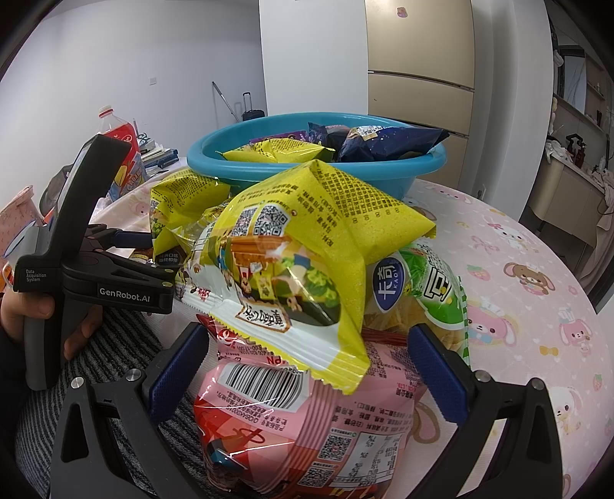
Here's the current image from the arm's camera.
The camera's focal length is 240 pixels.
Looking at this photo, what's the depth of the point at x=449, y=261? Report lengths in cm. 22.6 centimeters
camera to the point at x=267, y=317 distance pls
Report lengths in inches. 3.2 inches
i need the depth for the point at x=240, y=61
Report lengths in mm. 2428 millimeters
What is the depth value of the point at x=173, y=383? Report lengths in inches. 2.7 inches
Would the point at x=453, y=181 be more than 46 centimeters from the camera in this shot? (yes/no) yes
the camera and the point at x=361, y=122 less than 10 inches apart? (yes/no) no
